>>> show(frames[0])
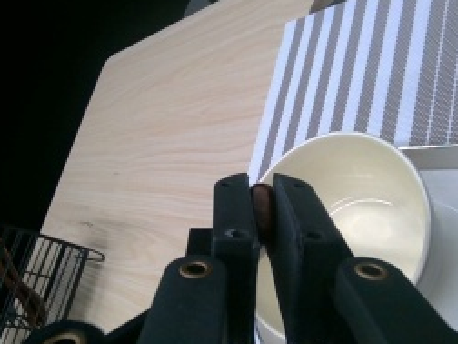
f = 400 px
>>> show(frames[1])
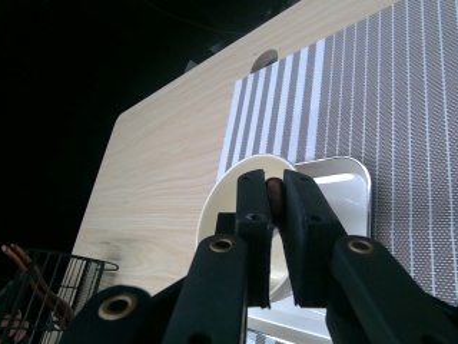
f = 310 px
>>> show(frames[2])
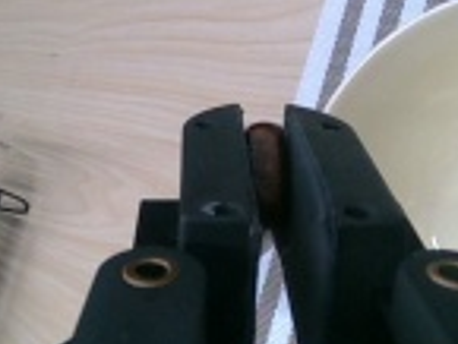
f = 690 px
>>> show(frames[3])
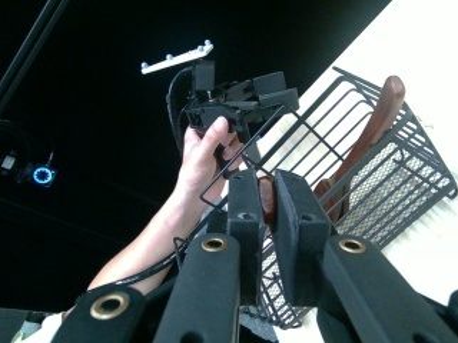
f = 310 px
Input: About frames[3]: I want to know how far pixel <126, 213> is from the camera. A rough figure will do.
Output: Around 126 centimeters
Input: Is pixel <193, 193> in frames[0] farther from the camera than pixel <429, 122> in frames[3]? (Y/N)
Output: Y
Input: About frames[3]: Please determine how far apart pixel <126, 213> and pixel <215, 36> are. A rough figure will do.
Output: Around 76 centimeters
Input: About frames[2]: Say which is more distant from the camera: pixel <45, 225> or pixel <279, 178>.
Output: Pixel <45, 225>
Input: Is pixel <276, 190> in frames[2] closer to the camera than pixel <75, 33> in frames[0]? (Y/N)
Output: Y
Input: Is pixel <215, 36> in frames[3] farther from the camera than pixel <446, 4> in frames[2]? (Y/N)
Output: Y
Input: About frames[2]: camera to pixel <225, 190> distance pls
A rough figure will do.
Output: Around 8 centimeters
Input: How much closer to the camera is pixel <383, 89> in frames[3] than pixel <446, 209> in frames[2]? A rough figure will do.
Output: 8 centimeters
